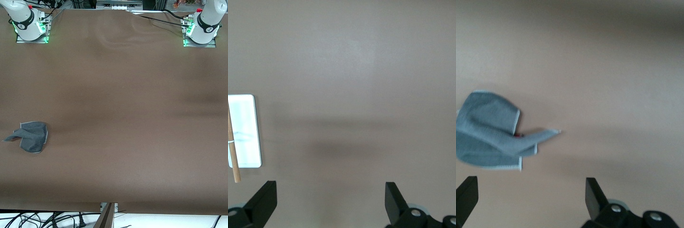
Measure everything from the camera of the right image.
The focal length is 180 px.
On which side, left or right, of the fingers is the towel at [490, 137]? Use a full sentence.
To bring the tool in line with the towel at [490, 137], nudge it left.
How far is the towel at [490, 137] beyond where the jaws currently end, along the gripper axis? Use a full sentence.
In the pointing direction, the distance still to close between the jaws and the towel at [490, 137] is 19.2 centimeters.
